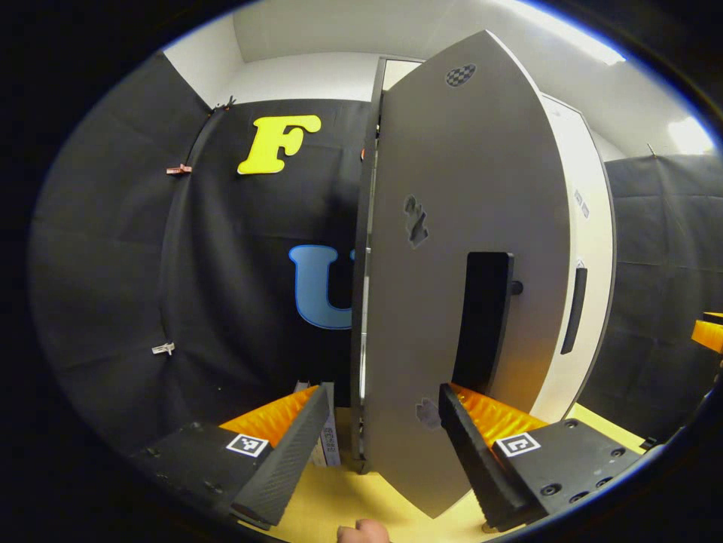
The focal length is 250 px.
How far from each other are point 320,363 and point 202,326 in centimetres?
45.2

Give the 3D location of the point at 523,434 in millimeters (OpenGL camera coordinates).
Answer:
(64, -77, -59)

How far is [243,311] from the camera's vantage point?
0.744 meters

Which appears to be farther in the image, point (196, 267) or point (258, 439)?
point (196, 267)

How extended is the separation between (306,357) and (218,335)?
1.096 feet

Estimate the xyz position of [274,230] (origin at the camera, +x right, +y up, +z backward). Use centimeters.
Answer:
(-29.6, 15.7, -76.8)

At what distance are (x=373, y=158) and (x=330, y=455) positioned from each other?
2.389 feet

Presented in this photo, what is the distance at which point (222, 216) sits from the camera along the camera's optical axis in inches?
28.39

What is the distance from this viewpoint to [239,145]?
2.391 feet

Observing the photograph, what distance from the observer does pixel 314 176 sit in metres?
0.797

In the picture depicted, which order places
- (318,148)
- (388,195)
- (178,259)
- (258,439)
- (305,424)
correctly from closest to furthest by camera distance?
(258,439) → (305,424) → (388,195) → (178,259) → (318,148)

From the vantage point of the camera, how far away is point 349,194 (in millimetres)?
831

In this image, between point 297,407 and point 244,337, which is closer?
point 297,407

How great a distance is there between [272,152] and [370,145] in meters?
0.636

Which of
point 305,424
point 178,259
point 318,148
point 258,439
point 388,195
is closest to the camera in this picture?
point 258,439

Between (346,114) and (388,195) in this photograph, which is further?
(346,114)

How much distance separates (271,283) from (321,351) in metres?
0.318

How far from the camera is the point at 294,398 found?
0.120 metres

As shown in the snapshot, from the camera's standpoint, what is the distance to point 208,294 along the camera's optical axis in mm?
703

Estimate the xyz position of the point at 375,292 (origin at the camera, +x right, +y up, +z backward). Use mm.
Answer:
(18, -31, -311)

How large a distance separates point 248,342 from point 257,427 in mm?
774

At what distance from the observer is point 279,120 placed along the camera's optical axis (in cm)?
76.7

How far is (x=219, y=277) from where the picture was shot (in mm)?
717
